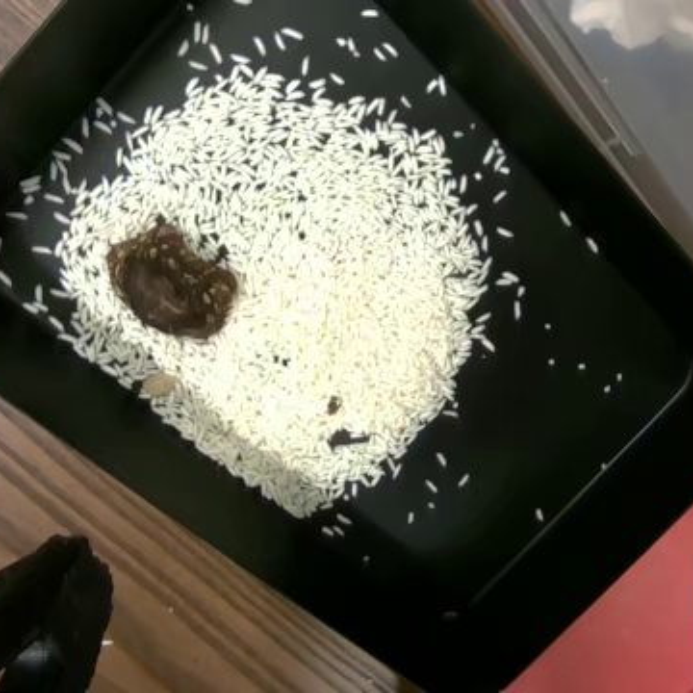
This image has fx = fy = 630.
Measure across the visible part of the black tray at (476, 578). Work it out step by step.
True span: about 26.8 cm
Opposite edges: (37, 35), (640, 551)
Span in the image = sqrt((640 - 37)^2 + (551 - 35)^2) = 794 px
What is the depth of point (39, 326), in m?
0.225
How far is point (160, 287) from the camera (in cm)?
20.7
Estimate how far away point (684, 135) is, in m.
0.227
